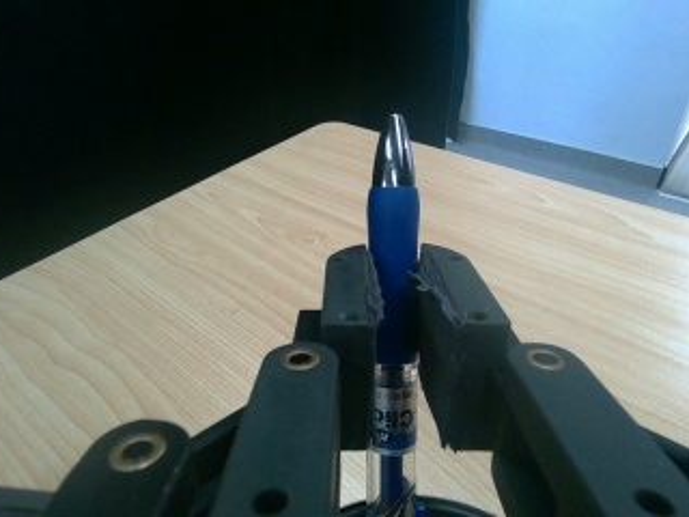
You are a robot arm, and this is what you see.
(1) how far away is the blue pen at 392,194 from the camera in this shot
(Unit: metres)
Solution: 0.102 metres.
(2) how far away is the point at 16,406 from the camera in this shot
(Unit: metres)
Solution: 0.274 metres.
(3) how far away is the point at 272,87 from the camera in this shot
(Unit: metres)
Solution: 1.268 metres.
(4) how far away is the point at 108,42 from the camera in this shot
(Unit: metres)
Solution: 0.952 metres.
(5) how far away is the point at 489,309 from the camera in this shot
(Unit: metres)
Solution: 0.077 metres.
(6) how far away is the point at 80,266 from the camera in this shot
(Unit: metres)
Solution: 0.380 metres.
